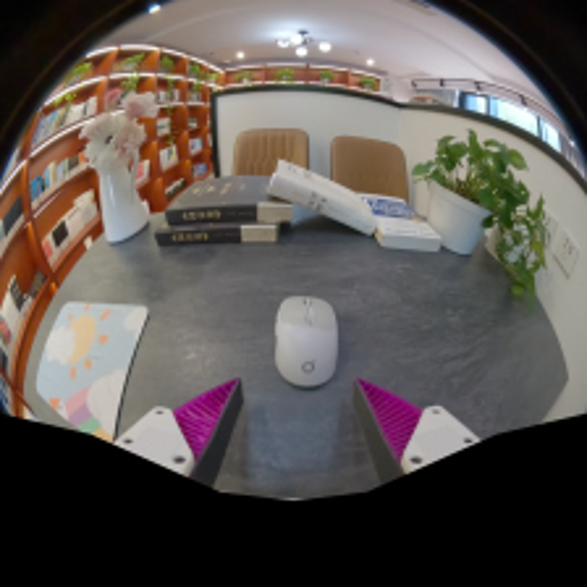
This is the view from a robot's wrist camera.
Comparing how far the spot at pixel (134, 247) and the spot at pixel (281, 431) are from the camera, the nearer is the spot at pixel (281, 431).
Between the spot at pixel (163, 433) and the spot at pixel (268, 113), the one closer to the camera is the spot at pixel (163, 433).
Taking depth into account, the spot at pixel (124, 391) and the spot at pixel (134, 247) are 12.8 inches apart.
